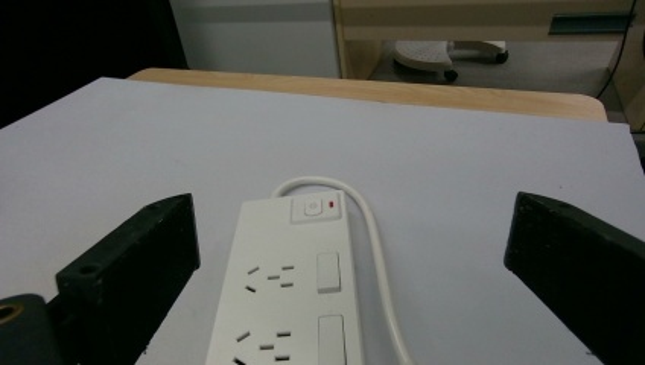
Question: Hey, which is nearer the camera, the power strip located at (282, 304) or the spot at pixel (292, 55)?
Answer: the power strip located at (282, 304)

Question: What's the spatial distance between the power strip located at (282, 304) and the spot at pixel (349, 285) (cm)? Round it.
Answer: 4 cm

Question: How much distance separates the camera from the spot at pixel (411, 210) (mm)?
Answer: 272 mm

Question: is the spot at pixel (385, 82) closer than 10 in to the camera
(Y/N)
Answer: N

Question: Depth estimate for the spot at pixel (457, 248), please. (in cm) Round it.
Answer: 24 cm

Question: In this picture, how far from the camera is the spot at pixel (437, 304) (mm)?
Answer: 210 mm

